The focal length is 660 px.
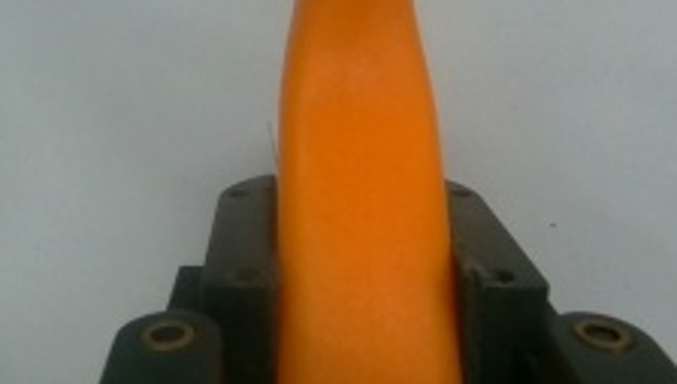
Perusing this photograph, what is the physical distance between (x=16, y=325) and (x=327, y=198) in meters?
0.10

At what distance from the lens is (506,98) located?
0.596 feet

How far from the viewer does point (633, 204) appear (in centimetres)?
17.1

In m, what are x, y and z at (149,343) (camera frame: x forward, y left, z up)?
(0.069, 0.020, -0.016)

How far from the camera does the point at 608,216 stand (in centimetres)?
16.9

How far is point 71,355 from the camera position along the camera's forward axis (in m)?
0.15

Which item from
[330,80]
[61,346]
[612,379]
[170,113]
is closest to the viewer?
[612,379]

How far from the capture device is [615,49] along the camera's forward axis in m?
0.19

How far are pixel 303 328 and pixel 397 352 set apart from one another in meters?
0.01

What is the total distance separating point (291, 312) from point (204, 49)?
0.12 meters

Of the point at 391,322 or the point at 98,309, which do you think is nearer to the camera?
the point at 391,322

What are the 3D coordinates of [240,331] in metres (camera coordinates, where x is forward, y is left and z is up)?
(0.077, 0.012, -0.017)

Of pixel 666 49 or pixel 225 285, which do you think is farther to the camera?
pixel 666 49

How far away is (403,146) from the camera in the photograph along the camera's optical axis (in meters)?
0.09

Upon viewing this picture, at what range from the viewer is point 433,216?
0.09m

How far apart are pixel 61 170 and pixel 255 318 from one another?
112mm

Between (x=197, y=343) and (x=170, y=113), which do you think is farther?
(x=170, y=113)

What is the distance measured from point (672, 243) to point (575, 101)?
44 mm

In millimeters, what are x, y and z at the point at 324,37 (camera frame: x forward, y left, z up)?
(99, 2, 23)

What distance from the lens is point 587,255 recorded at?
0.16 meters

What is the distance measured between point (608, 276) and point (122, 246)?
0.388 ft

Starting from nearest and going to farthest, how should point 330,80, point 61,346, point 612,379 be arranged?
point 612,379 < point 330,80 < point 61,346

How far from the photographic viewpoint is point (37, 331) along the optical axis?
15.0 centimetres
